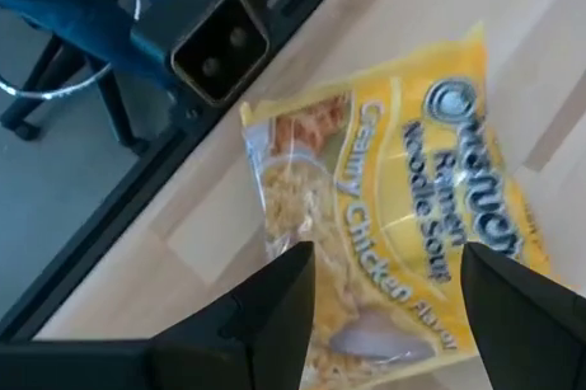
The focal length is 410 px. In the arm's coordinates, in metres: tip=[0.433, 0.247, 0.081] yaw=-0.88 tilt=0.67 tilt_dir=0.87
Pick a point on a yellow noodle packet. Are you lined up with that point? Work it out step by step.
Yellow noodle packet: pixel (388, 187)
Going straight down, the gripper lands at: (397, 275)
Error right in the image ≈ -0.002 m
Error up in the image ≈ 0.033 m
Image right, in the arm's axes = (cos(yaw), sin(yaw)) = (cos(-0.88), sin(-0.88)) = (0.637, -0.771)
Image up, in the arm's axes = (-sin(yaw), cos(yaw)) = (0.771, 0.637)
Move = error right × image right + error up × image up = -0.002 × (0.637, -0.771) + 0.033 × (0.771, 0.637) = (0.024, 0.023) m
Goal = tip + move = (0.433, 0.247) + (0.024, 0.023) = (0.457, 0.270) m
Distance to move = √(0.024² + 0.023²) = 0.033 m
Lined up (within 0.02 m)? 0.033 ≥ 0.02, so no
